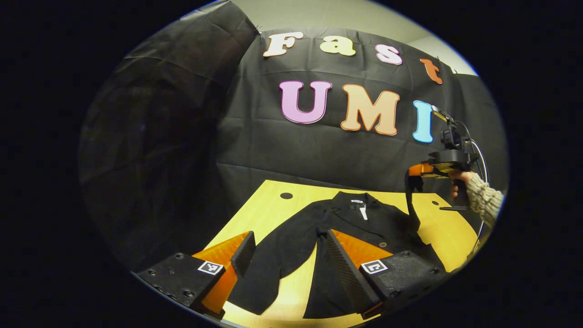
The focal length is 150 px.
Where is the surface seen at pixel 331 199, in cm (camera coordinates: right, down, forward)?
(16.1, 15.3, 54.9)

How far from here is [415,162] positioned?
0.605 m

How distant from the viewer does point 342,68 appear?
624 millimetres

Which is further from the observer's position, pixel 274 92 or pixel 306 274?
pixel 274 92

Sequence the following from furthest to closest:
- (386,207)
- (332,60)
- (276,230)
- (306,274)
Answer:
1. (332,60)
2. (386,207)
3. (276,230)
4. (306,274)

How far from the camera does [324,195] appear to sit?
0.608 meters

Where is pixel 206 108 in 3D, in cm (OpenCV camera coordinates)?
(-44.2, -33.9, 59.9)

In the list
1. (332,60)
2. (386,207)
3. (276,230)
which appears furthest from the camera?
(332,60)

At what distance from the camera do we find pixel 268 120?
818 millimetres

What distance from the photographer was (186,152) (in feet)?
1.744

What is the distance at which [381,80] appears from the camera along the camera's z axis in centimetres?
56.2

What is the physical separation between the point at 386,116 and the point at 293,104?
0.539 m

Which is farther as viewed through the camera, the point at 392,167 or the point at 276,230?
the point at 392,167

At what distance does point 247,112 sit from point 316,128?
441mm

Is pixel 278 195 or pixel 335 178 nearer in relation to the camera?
pixel 278 195

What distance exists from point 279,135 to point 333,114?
1.113 ft

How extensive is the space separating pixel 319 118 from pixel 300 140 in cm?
17.6

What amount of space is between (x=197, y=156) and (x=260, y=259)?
2.079 ft

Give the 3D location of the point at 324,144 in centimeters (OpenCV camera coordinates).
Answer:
(18.7, -13.4, 78.6)

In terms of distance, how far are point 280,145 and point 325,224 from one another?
0.588 meters

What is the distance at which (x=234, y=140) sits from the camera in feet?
2.810

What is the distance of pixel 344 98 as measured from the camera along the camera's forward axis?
2.227 feet

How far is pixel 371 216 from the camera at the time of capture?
1.418ft
